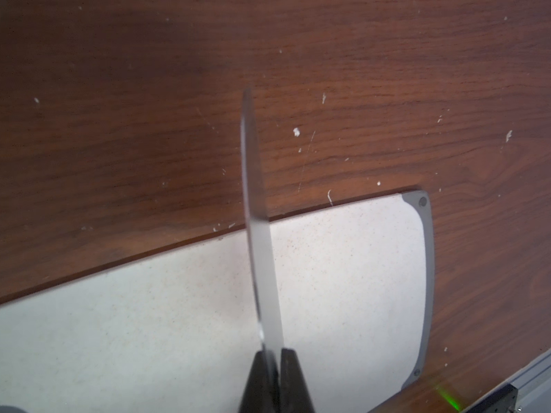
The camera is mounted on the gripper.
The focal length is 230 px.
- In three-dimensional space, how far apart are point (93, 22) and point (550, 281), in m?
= 0.523
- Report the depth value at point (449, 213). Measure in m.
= 0.214
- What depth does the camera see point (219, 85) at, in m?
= 0.133
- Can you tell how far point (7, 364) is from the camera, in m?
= 0.120
